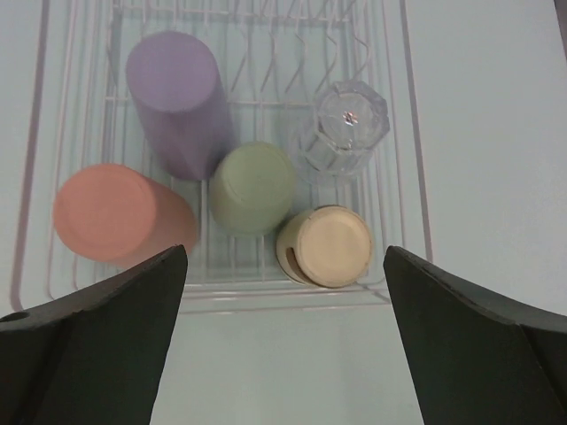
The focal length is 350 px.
**Question:** What's the lilac cup at pixel (172, 70)'s width?
1) 13.2 centimeters
2) 6.1 centimeters
**Answer:** 2

**Question:** Depth to the rack, please.
1) 41.0 centimeters
2) 27.4 centimeters
**Answer:** 1

**Question:** Tell me how wide the beige cup at pixel (323, 247) is.
1) 12.9 centimeters
2) 6.2 centimeters
**Answer:** 2

**Question:** Measure how far the beige cup at pixel (323, 247) and the rack at pixel (278, 49) are from each other.
1) 26.5 centimeters
2) 58.0 centimeters
**Answer:** 1

**Question:** Find the distance between the lilac cup at pixel (172, 70) and the pale green cup at pixel (252, 183).
1) 9.2 centimeters
2) 4.5 centimeters
3) 6.4 centimeters
4) 3.2 centimeters
**Answer:** 1

